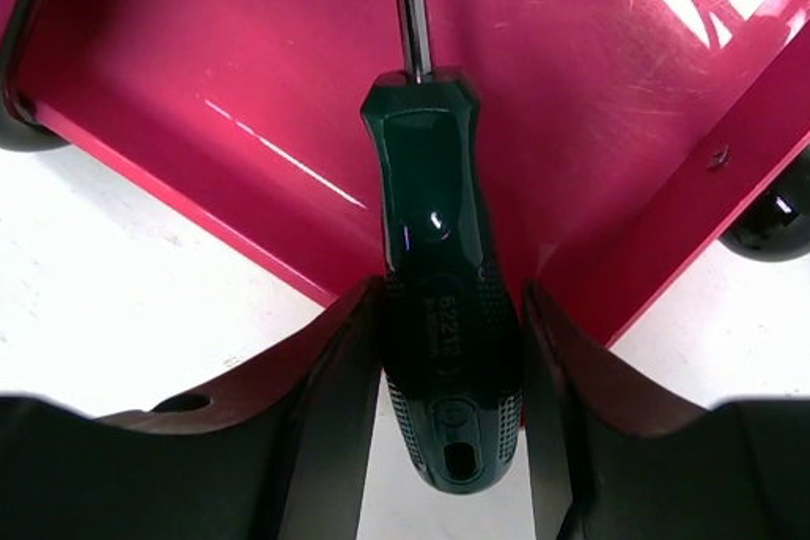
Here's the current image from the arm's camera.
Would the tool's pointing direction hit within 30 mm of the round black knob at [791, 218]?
no
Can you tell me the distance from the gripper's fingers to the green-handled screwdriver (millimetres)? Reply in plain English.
Around 24 mm, I'd say.
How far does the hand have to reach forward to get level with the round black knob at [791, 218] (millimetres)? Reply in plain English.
Approximately 12 mm.
